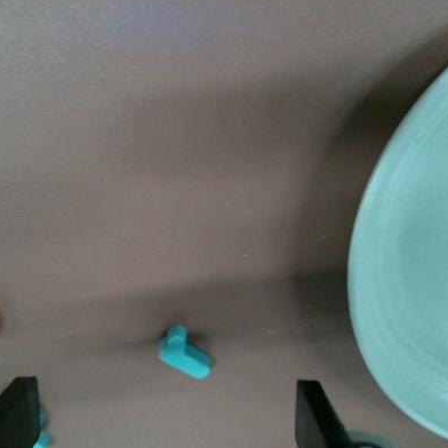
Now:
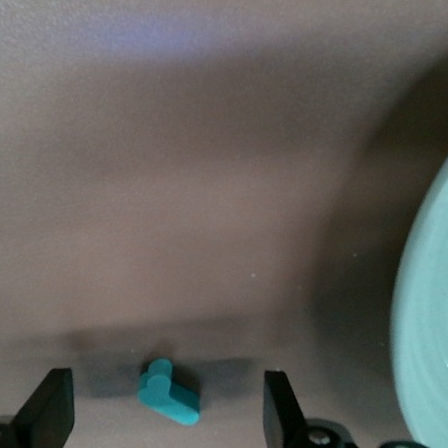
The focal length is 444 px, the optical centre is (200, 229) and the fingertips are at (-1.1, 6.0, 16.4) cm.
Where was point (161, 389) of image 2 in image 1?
[178, 349]
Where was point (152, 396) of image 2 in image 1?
[171, 354]
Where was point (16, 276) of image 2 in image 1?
[66, 261]
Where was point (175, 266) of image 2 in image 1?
[186, 250]
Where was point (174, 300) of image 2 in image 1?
[186, 276]
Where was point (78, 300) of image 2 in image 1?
[113, 278]
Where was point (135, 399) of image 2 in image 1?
[157, 357]
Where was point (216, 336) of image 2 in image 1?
[220, 305]
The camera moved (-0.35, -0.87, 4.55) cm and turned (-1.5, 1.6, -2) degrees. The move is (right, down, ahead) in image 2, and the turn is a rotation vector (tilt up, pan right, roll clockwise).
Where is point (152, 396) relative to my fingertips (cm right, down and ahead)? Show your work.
Match in image 1: (171, 354)
Lens distortion: small
With the camera's turn undone = (171, 354) rotated by (1.5, -1.6, 2) degrees = (155, 341)
Shift in y = 341 - 396 = -55 px
Pixels from centre = 341 - 229 = 112 px
Depth = (focal length * move down - pixels from centre * move ahead) / shift = (444 * (-0.87) - 112 * 4.55) / (-55) = (-386.28 - 509.6) / (-55) = -895.88 / (-55) = 16.3 cm
Right of the camera = (x - centre x) * depth / focal length = (152 - 200) * 16.3 / 444 = -1.8 cm
Down from the camera = (y - centre y) * depth / focal length = (396 - 229) * 16.3 / 444 = 6.1 cm
From the fingertips = (right, down, depth) - fingertips = (-1.8, 6.1, 16.3) - (-1.1, 6.0, 16.4) = (-0.7, 0.1, -0.1) cm
Between the fingers? yes
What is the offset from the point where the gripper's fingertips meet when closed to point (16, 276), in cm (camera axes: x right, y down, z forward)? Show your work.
Match in image 1: (66, 261)
Lens distortion: small
With the camera's turn undone = (66, 261) rotated by (1.5, -1.6, 2) degrees = (52, 245)
Shift in x = 52 - 16 = 36 px
Pixels from centre = 52 - 200 = -148 px
Depth = (focal length * move right - pixels from centre * move ahead) / shift = (444 * (-0.35) - (-148) * 4.55) / 36 = (-155.4 - (-673.4)) / 36 = 518 / 36 = 14.4 cm
Right of the camera = (x - centre x) * depth / focal length = (16 - 200) * 14.4 / 444 = -6.0 cm
Down from the camera = (y - centre y) * depth / focal length = (276 - 229) * 14.4 / 444 = 1.5 cm
From the fingertips = (right, down, depth) - fingertips = (-6.0, 1.5, 14.4) - (-1.1, 6.0, 16.4) = (-4.9, -4.5, -2.0) cm
Between the fingers? no
